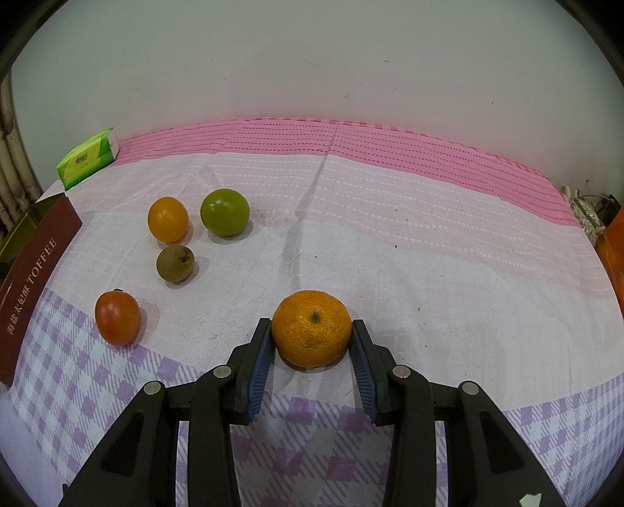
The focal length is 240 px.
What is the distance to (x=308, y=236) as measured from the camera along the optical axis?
173 millimetres

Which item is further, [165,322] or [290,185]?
[290,185]

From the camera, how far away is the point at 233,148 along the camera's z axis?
0.281 m

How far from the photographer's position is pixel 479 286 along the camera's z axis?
147 mm

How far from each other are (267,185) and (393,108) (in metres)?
0.271

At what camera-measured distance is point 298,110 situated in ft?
1.143

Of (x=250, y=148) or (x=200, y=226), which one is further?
(x=250, y=148)

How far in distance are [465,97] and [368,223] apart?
334 mm

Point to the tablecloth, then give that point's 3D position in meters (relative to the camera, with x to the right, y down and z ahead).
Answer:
[429, 254], at (0.088, -0.007, 0.166)

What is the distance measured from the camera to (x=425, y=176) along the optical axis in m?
0.245

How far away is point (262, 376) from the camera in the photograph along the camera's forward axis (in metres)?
0.087

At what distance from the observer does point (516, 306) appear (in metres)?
0.135

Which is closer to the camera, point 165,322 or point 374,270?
point 165,322

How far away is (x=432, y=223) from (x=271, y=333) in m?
0.161

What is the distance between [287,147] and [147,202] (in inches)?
7.14

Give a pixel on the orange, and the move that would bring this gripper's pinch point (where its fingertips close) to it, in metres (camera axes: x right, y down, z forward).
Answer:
(311,328), offset (-0.001, -0.008, -0.028)

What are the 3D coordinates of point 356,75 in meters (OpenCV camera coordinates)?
(0.070, -0.296, 0.289)

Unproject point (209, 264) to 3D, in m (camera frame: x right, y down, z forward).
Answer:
(-0.071, 0.001, 0.157)

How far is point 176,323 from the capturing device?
127 mm
